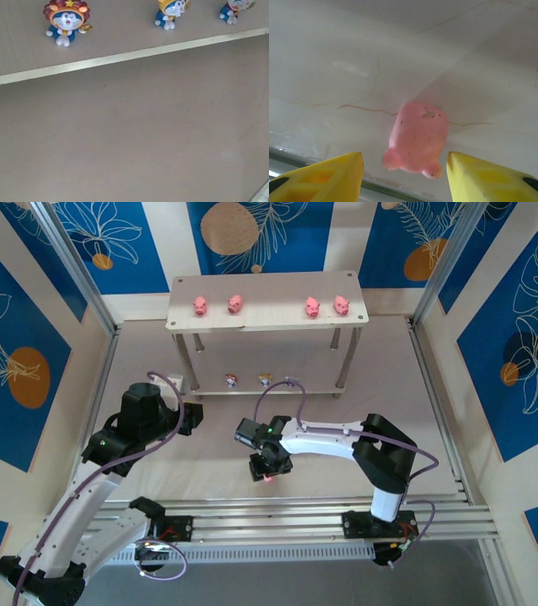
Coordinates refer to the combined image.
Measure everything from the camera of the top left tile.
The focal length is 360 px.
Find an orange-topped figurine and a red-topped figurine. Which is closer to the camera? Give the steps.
Orange-topped figurine: at (172, 6), depth ≈ 34.1 cm
Red-topped figurine: at (66, 20), depth ≈ 29.9 cm
Comparison: 29.9 < 34.1
Closer to the camera: red-topped figurine
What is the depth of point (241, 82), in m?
0.451
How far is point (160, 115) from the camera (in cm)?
39.7
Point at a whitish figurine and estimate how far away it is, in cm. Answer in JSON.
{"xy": [238, 3], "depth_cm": 37.3}
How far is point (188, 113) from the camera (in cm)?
40.8
